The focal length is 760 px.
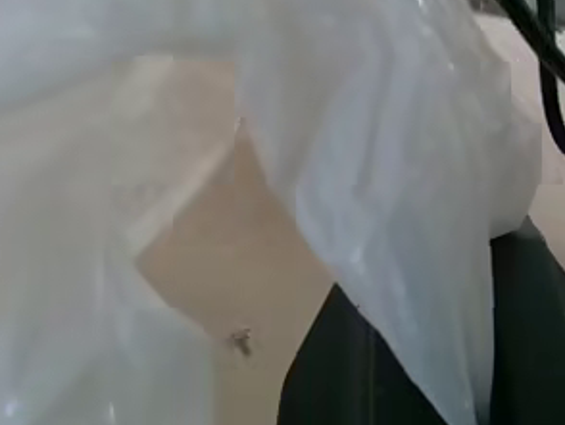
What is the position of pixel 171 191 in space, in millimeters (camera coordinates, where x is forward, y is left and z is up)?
(266, 37, 8)

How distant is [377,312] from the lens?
0.07m

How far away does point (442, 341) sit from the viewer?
0.06 m

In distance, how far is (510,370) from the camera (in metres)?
0.06

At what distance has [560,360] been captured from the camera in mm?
62

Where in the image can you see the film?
(33, 75)

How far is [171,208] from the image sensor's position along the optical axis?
0.864 ft

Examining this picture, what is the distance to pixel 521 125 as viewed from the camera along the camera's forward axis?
0.07m

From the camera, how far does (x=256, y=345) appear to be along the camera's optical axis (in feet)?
0.73

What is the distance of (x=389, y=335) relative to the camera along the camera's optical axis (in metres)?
0.06

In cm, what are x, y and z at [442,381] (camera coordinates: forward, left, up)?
(6.3, -1.3, -1.4)
